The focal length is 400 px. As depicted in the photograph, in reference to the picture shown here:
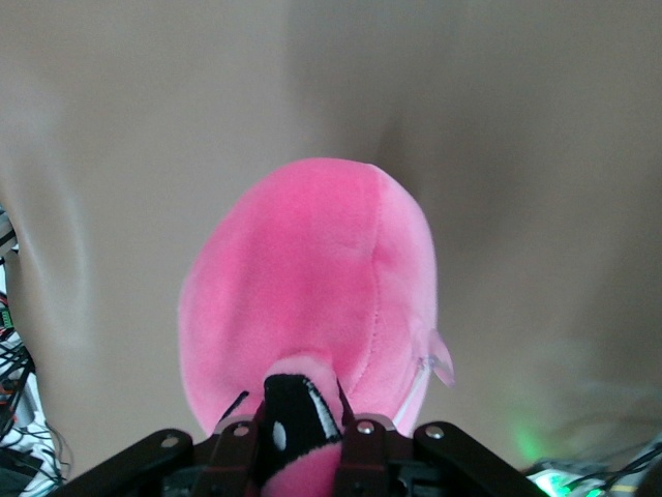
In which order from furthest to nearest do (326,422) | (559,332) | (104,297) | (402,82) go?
(559,332), (104,297), (402,82), (326,422)

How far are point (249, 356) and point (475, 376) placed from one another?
62.8 cm

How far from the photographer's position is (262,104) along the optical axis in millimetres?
450

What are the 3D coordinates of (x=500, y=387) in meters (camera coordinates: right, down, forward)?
(0.301, 0.249, 0.719)

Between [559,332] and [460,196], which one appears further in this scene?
[559,332]

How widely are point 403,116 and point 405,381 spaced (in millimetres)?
358

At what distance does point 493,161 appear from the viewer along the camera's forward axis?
49.0 cm

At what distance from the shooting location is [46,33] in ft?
1.341

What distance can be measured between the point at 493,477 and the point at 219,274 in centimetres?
16.2

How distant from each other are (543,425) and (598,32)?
693mm

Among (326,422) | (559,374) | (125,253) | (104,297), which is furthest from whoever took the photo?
(559,374)

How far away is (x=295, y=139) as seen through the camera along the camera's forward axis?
472 mm

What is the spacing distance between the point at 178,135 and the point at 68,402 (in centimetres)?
57.1

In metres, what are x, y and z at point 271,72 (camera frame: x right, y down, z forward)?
(-0.067, -0.192, 0.432)

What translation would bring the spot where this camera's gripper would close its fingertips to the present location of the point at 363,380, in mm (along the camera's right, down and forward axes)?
(24, -4, 6)

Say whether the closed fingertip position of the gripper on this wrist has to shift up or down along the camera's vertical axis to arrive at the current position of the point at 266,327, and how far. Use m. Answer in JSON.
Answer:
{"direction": "up", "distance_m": 0.026}

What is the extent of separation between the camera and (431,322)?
0.221 m

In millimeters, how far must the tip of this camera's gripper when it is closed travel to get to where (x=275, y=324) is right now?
33

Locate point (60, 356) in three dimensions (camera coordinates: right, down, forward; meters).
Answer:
(-0.455, 0.177, 0.660)

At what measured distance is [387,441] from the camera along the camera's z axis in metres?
0.114

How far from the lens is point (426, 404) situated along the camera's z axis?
73.9 centimetres

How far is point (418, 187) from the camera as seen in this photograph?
0.508m

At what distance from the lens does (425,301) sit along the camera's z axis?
0.221 meters

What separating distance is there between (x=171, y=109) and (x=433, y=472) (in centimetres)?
46.3

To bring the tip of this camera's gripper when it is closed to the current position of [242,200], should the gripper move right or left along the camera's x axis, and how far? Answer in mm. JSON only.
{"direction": "left", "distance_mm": 46}

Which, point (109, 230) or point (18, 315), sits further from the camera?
point (18, 315)
